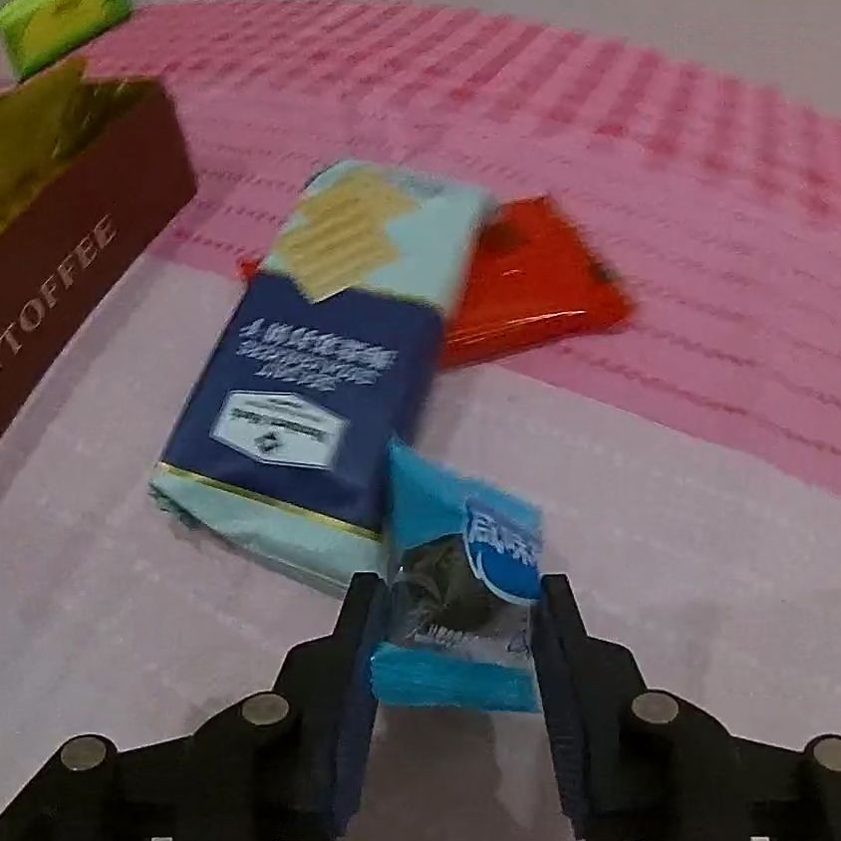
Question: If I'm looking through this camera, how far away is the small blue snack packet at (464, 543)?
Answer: Roughly 11.3 cm from the viewpoint.

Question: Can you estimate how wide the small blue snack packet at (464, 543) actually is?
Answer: That'd be about 2.8 cm.

